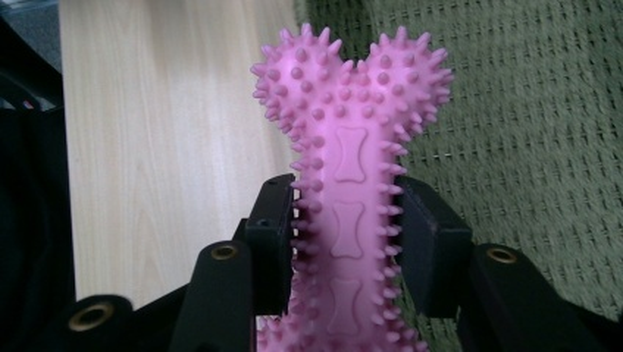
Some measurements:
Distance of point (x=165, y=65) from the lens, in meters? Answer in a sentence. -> Point (x=165, y=65) sits 0.305 meters from the camera.
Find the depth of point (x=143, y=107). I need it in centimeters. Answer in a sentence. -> Measured from the camera, point (x=143, y=107) is 30.0 centimeters away.
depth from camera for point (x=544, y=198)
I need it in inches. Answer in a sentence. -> The depth of point (x=544, y=198) is 9.6 inches.
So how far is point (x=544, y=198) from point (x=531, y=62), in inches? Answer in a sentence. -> The estimated distance from point (x=531, y=62) to point (x=544, y=198) is 4.5 inches.
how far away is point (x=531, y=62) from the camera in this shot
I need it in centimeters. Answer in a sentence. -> The camera sees point (x=531, y=62) at a depth of 26.2 centimeters.
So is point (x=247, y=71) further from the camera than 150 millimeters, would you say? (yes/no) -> Yes.
